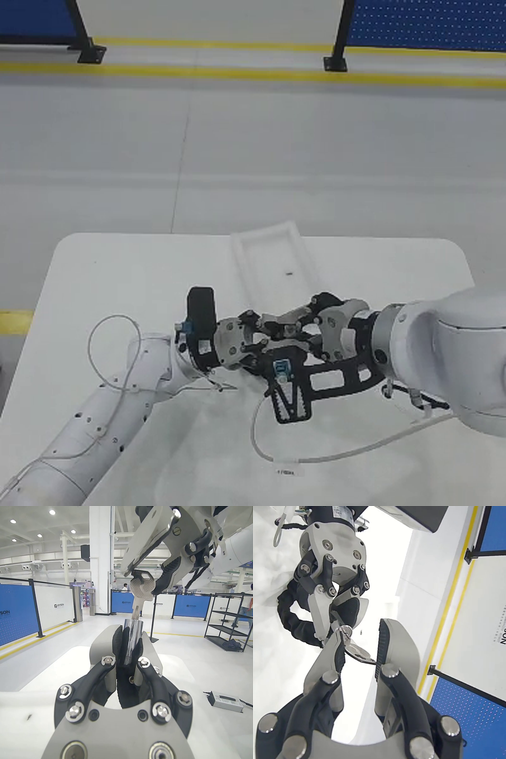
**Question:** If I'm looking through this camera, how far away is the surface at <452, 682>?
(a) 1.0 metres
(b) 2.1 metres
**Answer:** (b)

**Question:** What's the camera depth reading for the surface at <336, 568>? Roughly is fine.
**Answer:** 0.2 metres.

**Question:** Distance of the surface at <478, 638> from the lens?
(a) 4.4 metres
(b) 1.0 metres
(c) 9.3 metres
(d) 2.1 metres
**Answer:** (d)

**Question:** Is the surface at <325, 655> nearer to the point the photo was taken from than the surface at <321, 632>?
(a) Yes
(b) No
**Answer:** (a)

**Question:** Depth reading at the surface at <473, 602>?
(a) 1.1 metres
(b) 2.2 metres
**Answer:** (b)

